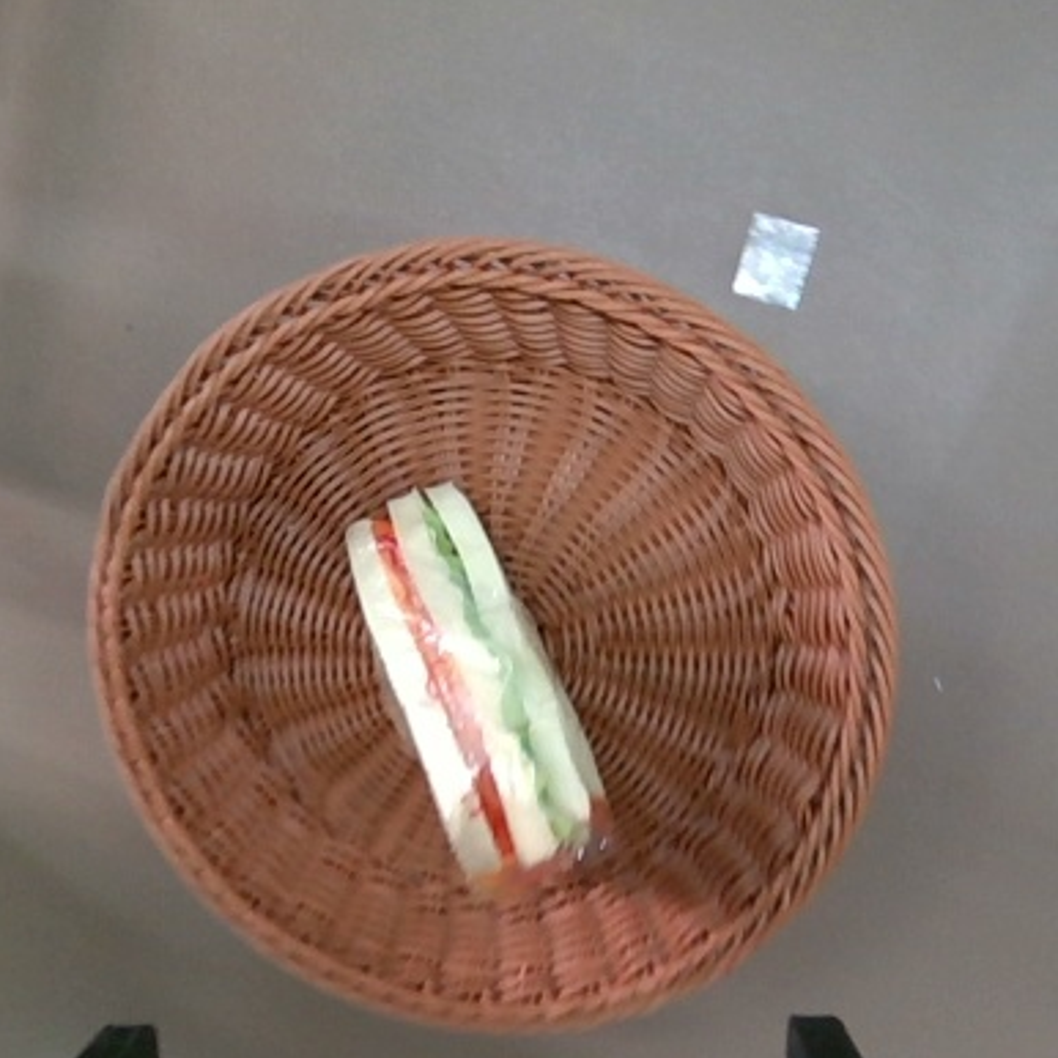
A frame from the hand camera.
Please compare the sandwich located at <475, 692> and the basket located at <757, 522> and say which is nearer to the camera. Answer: The sandwich located at <475, 692> and the basket located at <757, 522> differ in depth, and the closer of them is the sandwich.
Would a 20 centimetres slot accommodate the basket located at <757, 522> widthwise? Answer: no
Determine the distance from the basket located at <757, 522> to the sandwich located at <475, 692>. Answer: The estimated distance from the sandwich located at <475, 692> to the basket located at <757, 522> is 0.133 metres.
